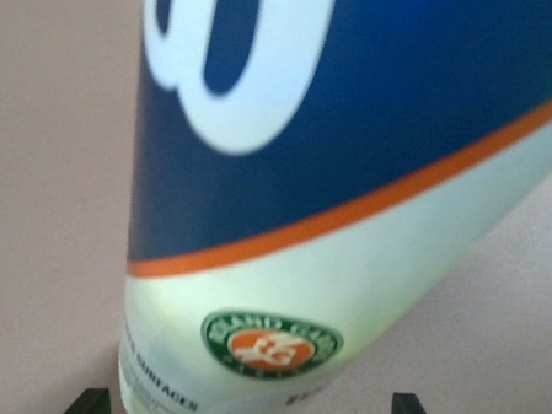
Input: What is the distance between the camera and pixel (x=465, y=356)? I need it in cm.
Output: Roughly 24.9 centimeters
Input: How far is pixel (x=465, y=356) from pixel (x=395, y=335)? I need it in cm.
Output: Roughly 4.1 centimeters
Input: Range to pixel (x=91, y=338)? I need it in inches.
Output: Roughly 7.9 inches
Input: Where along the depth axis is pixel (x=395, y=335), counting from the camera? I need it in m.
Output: Roughly 0.245 meters
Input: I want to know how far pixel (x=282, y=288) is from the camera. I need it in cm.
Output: Roughly 7.8 centimeters
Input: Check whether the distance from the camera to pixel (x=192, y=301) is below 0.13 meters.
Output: Yes
